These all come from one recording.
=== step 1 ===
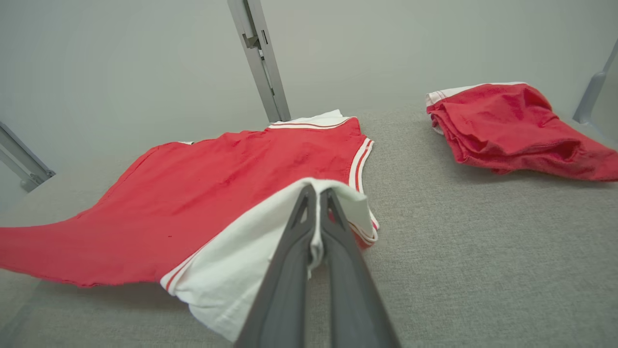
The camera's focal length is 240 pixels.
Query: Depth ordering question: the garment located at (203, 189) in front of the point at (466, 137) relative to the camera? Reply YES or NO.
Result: NO
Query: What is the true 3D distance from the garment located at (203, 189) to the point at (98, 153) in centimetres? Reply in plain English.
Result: Straight-line distance, the garment located at (203, 189) to the point at (98, 153): 86.1 cm.
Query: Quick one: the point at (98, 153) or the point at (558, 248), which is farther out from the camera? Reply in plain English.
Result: Of the point at (558, 248) and the point at (98, 153), the one sitting further away is the point at (98, 153).
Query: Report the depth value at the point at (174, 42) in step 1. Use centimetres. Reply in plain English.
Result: Relative to the camera, the point at (174, 42) in step 1 sits at a depth of 64.7 cm.
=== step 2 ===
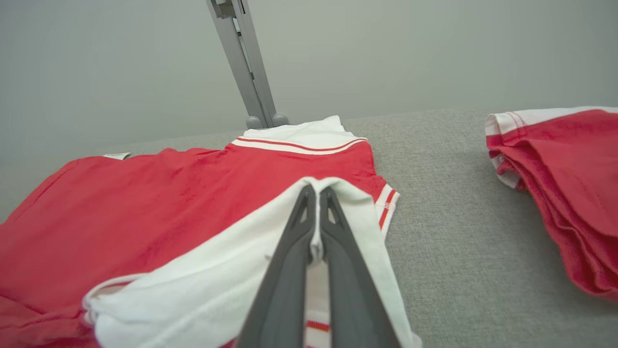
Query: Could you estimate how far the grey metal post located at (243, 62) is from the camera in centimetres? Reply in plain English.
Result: Seen from the camera, the grey metal post located at (243, 62) lies at a depth of 54.3 cm.
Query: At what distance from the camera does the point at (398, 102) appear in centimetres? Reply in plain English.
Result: From the lens, the point at (398, 102) is about 58.8 cm away.
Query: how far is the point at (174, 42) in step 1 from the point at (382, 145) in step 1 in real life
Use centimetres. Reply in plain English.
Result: The distance of the point at (382, 145) in step 1 from the point at (174, 42) in step 1 is about 65.4 cm.
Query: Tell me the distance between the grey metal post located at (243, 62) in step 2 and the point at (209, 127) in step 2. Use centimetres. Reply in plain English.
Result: The actual distance between the grey metal post located at (243, 62) in step 2 and the point at (209, 127) in step 2 is close to 20.9 cm.
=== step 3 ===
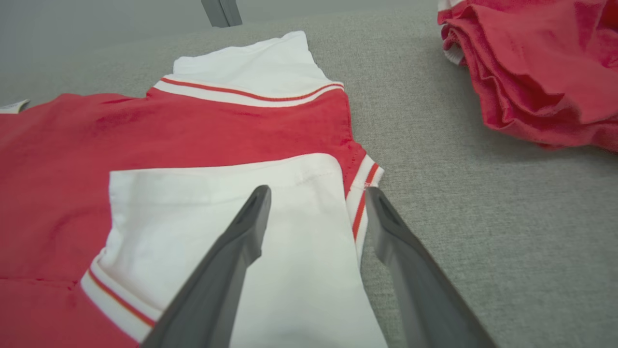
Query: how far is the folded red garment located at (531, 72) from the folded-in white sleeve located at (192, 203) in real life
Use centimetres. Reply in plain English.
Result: The distance separating the folded-in white sleeve located at (192, 203) and the folded red garment located at (531, 72) is roughly 20.4 cm.
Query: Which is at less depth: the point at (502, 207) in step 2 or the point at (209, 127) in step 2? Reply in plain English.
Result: Comparing the point at (502, 207) in step 2 with the point at (209, 127) in step 2, the nearer to the camera is the point at (502, 207) in step 2.
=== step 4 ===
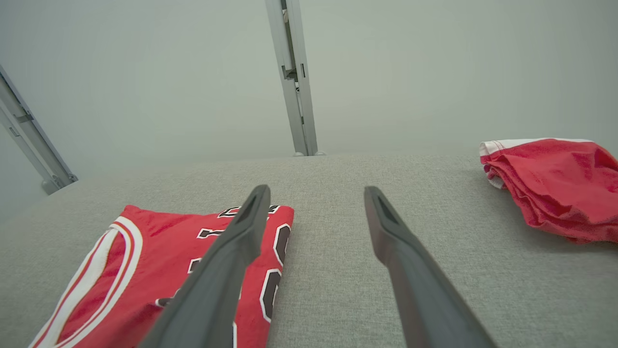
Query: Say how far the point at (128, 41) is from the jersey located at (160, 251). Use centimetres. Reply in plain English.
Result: The 3D distance between the point at (128, 41) and the jersey located at (160, 251) comes to 73.3 cm.
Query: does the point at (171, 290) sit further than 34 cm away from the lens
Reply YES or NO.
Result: NO
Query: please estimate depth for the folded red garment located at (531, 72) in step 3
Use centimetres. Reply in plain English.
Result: Seen from the camera, the folded red garment located at (531, 72) in step 3 lies at a depth of 12.6 cm.
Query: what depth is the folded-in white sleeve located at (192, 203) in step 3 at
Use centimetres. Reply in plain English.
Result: The depth of the folded-in white sleeve located at (192, 203) in step 3 is 13.7 cm.
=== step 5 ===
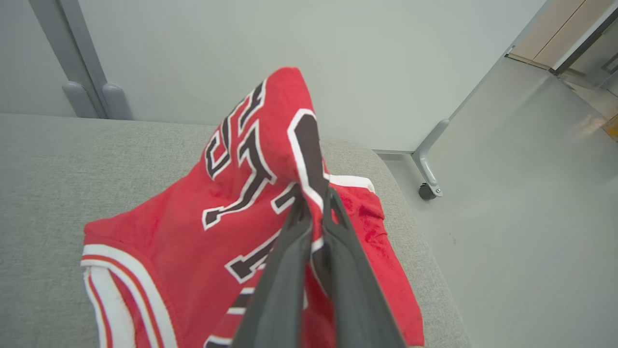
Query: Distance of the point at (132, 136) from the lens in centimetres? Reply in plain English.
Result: The depth at the point at (132, 136) is 28.0 cm.
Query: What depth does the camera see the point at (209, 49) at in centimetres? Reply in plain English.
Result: The camera's distance to the point at (209, 49) comes out to 48.3 cm.
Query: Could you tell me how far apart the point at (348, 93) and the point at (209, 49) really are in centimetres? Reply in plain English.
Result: The real-world distance between the point at (348, 93) and the point at (209, 49) is approximately 34.4 cm.
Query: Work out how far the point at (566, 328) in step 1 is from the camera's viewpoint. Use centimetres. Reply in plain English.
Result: From the look of it, the point at (566, 328) in step 1 is 15.0 cm from the camera.
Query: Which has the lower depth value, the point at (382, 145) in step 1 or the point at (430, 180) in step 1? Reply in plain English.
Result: For the point at (382, 145) in step 1 versus the point at (430, 180) in step 1, closer to the camera is the point at (430, 180) in step 1.
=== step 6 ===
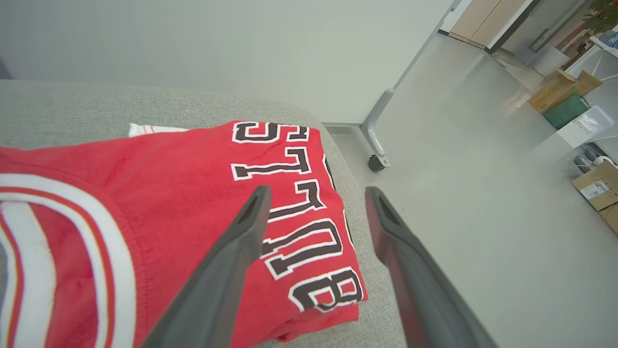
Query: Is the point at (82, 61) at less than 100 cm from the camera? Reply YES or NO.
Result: YES
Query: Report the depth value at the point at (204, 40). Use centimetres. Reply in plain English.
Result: The point at (204, 40) has a depth from the camera of 47.9 cm.
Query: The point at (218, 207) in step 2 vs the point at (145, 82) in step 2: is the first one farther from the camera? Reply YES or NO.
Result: NO
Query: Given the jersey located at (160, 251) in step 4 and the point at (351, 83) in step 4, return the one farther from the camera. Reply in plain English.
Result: As for the jersey located at (160, 251) in step 4 and the point at (351, 83) in step 4, the farther away is the point at (351, 83) in step 4.
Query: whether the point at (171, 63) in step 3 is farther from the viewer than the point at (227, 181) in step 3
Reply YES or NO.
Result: YES
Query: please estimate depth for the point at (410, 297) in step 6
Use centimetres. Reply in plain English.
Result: The photo places the point at (410, 297) in step 6 at a depth of 6.3 cm.
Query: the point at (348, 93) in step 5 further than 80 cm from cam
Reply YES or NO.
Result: NO
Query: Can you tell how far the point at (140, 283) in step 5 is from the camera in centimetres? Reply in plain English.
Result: In camera coordinates, the point at (140, 283) in step 5 has a depth of 15.2 cm.
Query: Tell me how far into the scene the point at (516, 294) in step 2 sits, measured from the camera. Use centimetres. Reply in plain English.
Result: The estimated depth of the point at (516, 294) in step 2 from the camera is 13.9 cm.
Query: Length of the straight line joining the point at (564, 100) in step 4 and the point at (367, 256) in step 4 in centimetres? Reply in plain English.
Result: The segment joining the point at (564, 100) in step 4 and the point at (367, 256) in step 4 has a length of 76.2 cm.
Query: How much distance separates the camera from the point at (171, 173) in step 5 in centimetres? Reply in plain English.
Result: The point at (171, 173) in step 5 lies at roughly 26.0 cm from the camera.
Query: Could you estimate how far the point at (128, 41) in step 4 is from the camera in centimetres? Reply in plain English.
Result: The point at (128, 41) in step 4 has a depth from the camera of 66.5 cm.
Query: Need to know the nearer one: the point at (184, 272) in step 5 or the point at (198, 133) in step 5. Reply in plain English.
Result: Comparing the point at (184, 272) in step 5 with the point at (198, 133) in step 5, the nearer to the camera is the point at (184, 272) in step 5.
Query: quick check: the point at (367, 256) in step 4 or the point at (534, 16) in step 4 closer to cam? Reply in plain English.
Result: Of the two, the point at (367, 256) in step 4 and the point at (534, 16) in step 4, the one nearest the camera is the point at (367, 256) in step 4.
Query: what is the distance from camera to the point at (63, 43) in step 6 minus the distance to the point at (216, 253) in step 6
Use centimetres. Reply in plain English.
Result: The extra depth of the point at (63, 43) in step 6 over the point at (216, 253) in step 6 is 32.9 cm.
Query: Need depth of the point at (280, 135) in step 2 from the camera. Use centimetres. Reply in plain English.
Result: Measured from the camera, the point at (280, 135) in step 2 is 30.1 cm away.
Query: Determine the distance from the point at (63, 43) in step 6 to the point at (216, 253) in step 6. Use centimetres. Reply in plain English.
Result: The point at (63, 43) in step 6 and the point at (216, 253) in step 6 are 58.6 cm apart.
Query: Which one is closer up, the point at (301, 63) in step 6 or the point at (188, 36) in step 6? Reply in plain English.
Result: From the camera's viewpoint, the closer of the point at (301, 63) in step 6 and the point at (188, 36) in step 6 is the point at (188, 36) in step 6.
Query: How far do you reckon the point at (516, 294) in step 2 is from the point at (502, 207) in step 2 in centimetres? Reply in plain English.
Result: The distance separating the point at (516, 294) in step 2 and the point at (502, 207) in step 2 is roughly 6.9 cm.
